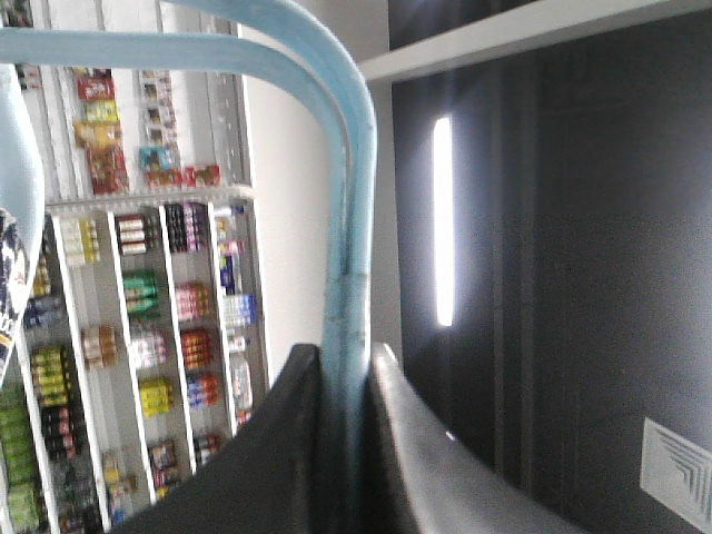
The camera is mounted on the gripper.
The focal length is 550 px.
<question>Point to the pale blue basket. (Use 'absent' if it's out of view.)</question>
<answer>column 354, row 200</answer>
